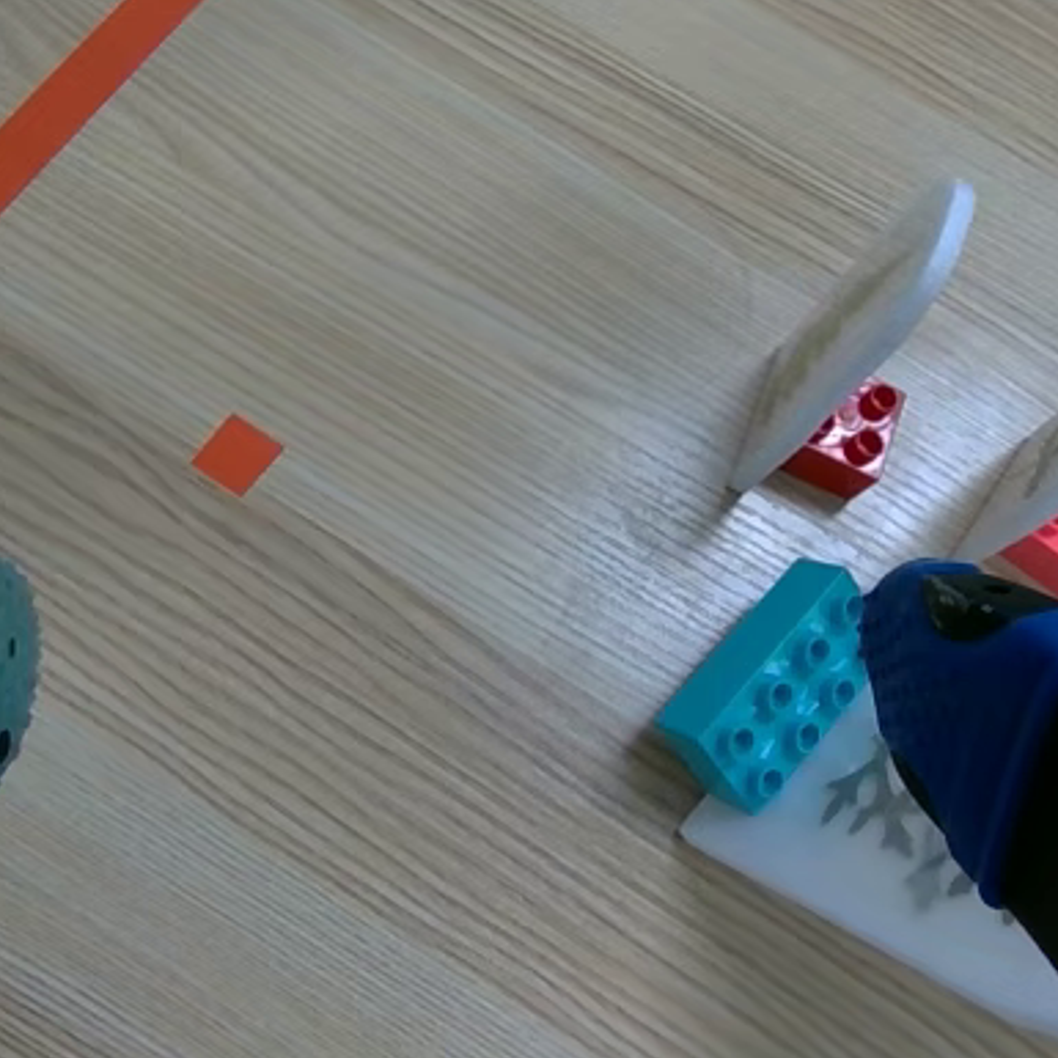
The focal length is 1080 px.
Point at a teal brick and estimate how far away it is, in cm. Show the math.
Pixel: (768, 693)
Opposite edges: (695, 779), (859, 590)
Size in the image = √((859 − 695)² + (779 − 590)²) = 250 px
Physical size ≈ 6.8 cm
Depth = focal length × physical size / size in the image = 1080 × 6.8 / 250 = 29.4 cm
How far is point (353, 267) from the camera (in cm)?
34.1
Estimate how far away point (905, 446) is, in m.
0.35
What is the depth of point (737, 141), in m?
0.37
